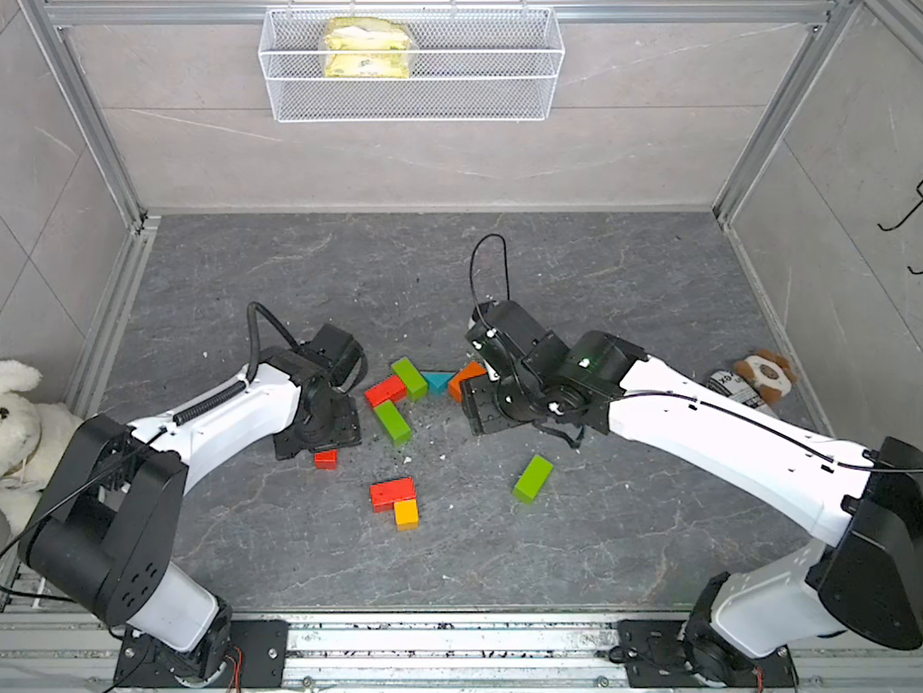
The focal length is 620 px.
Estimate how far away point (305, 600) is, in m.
0.80
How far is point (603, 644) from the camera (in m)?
0.77
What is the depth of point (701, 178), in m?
1.22
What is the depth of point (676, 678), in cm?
73.4
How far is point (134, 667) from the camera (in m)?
0.74
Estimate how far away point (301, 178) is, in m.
1.22
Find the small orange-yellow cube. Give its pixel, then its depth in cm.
(407, 514), 83.6 cm
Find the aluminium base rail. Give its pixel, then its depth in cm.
(14, 678), 73.6 cm
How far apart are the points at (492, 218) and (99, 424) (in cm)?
87.9
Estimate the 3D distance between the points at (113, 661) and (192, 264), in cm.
62.9
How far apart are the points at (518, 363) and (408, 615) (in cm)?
41.1
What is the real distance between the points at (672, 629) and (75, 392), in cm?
95.8
